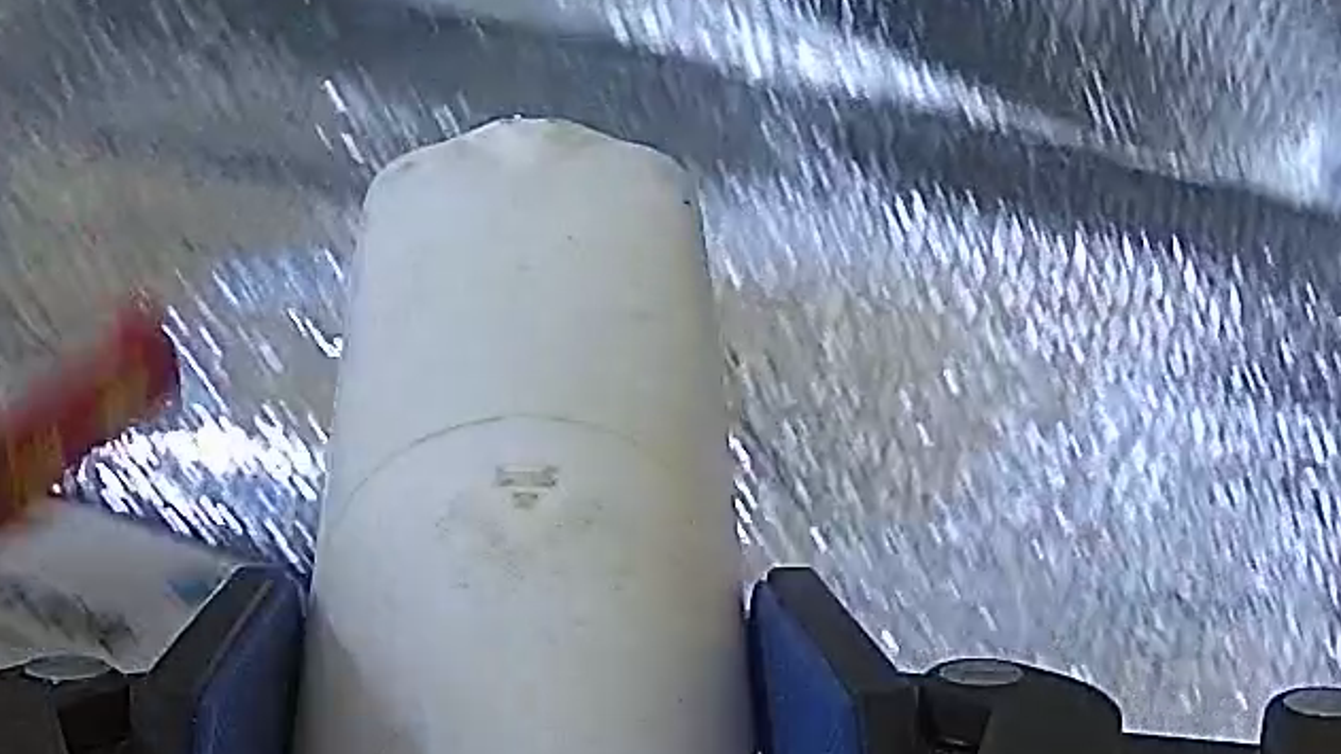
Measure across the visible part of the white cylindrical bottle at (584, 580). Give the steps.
Physical size ≈ 3.6 cm
Endpoints: (315, 576), (744, 583)
Apparent size = √((744 - 315)² + (583 - 576)²) = 429 px
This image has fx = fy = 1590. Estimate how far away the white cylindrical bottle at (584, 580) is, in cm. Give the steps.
Depth = focal length · physical size / apparent size = 1590 · 3.6 / 429 = 13.3 cm
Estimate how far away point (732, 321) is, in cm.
27.4
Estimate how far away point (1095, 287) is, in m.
0.262
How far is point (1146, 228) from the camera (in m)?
0.261
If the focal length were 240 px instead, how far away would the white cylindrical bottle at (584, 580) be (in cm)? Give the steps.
Depth = focal length · physical size / apparent size = 240 · 3.6 / 429 = 2.0 cm
